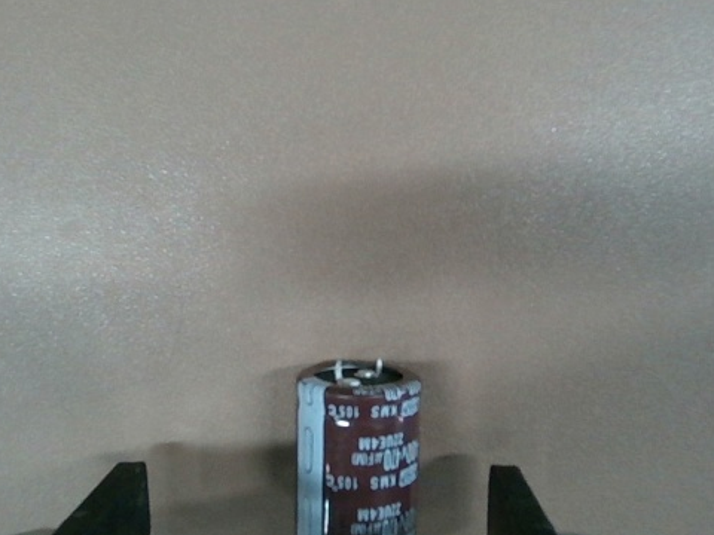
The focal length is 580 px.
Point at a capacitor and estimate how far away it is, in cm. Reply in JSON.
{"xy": [362, 474], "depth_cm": 12.9}
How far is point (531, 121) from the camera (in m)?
0.151
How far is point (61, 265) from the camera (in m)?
0.154
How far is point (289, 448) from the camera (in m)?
0.158
